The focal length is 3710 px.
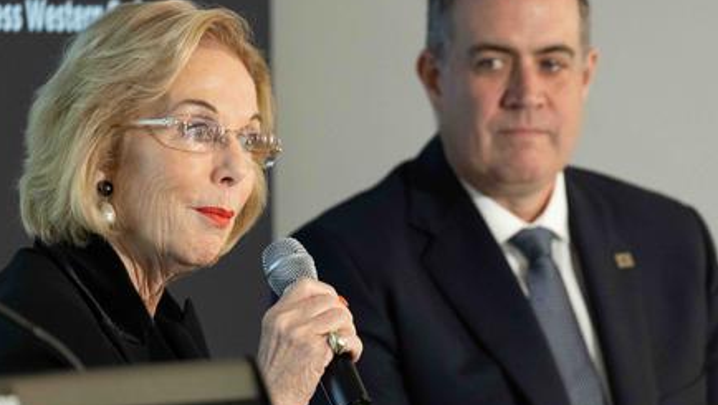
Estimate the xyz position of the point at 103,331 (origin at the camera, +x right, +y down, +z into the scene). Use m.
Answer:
(-0.32, 0.16, 4.60)

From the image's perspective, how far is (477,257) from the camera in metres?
6.77

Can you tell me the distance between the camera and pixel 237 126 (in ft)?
16.3

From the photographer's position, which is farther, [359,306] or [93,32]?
[359,306]

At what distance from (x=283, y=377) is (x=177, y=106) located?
557 millimetres

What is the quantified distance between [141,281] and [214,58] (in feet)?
1.05

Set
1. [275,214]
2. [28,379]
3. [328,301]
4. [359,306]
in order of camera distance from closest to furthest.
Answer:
[28,379]
[328,301]
[359,306]
[275,214]

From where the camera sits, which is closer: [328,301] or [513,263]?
[328,301]

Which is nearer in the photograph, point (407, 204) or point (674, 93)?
point (407, 204)

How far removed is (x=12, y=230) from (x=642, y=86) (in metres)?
1.98

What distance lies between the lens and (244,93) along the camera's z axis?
199 inches

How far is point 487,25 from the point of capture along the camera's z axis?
696cm

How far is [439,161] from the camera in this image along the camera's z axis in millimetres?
7065

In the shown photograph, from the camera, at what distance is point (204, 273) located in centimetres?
780

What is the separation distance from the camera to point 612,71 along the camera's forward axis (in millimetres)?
8902

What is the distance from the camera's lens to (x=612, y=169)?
8918 mm

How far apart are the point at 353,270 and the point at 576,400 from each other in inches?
18.4

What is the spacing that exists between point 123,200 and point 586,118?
4037 mm

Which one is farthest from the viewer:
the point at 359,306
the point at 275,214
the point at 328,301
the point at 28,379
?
the point at 275,214

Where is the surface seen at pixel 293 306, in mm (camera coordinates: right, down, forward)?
(-79, 126, 4477)

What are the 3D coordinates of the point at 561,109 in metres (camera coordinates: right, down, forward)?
(0.38, -0.17, 6.90)

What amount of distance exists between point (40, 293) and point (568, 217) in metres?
2.70

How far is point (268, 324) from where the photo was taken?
452 cm
